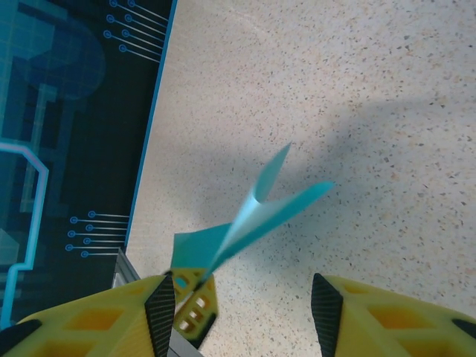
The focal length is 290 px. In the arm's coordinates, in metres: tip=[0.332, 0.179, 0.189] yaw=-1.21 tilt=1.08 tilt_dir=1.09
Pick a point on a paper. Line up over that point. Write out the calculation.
Paper: at (195, 256)
Going straight down, the gripper lands at: (446, 271)
Error right in the picture ≈ -0.161 m
Error up in the picture ≈ 0.013 m
Picture right, in the arm's axes = (cos(yaw), sin(yaw)) = (cos(-1.21), sin(-1.21)) = (0.353, -0.936)
Picture up, in the arm's axes = (-sin(yaw), cos(yaw)) = (0.936, 0.353)
Move = error right * picture right + error up * picture up = -0.161 * (0.353, -0.936) + 0.013 * (0.936, 0.353) = (-0.045, 0.155) m
New position = tip + move = (0.332, 0.179) + (-0.045, 0.155) = (0.287, 0.334) m
Length of the move = sqrt((-0.045)^2 + 0.155^2) = 0.161 m
Lined up before the move (within 0.02 m)? 0.161 >= 0.02, so no
